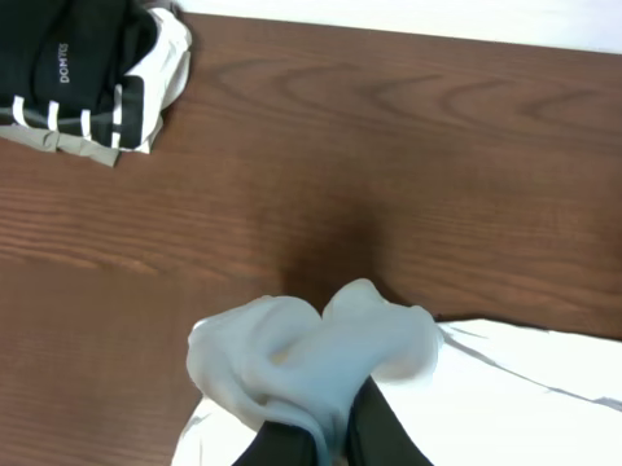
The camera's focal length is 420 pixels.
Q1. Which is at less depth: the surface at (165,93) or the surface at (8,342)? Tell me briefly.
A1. That would be the surface at (8,342).

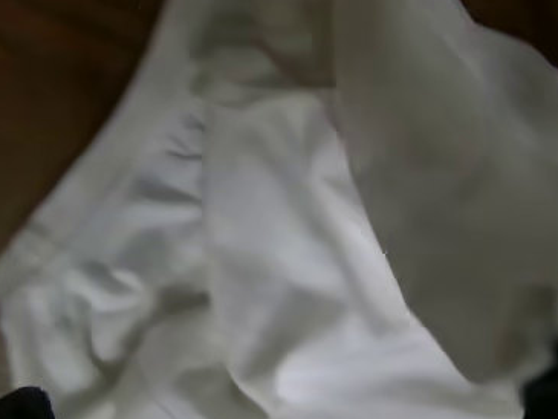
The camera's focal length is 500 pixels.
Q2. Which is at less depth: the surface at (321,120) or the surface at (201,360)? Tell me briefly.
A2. That would be the surface at (201,360).

